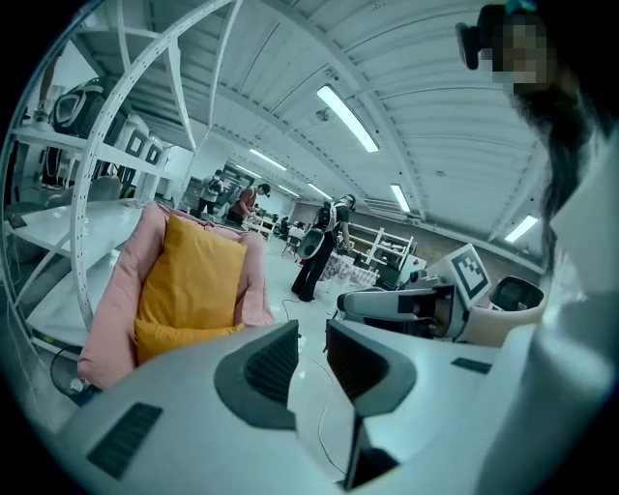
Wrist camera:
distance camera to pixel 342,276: 199cm
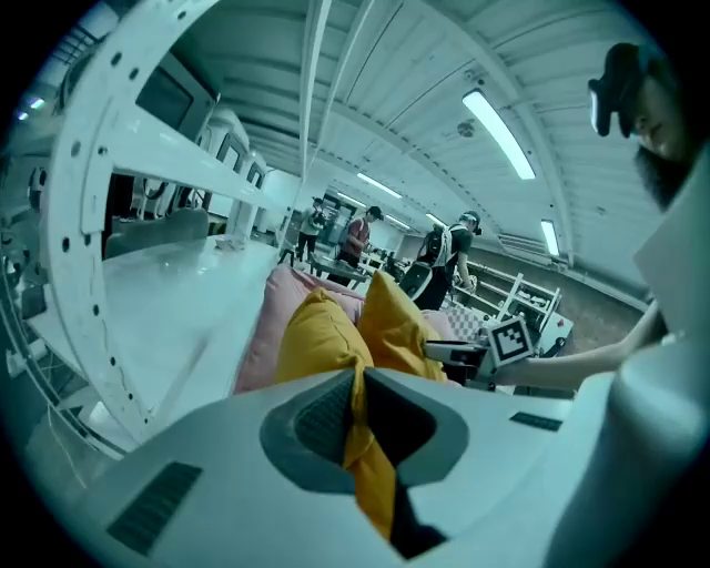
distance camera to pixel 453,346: 26cm
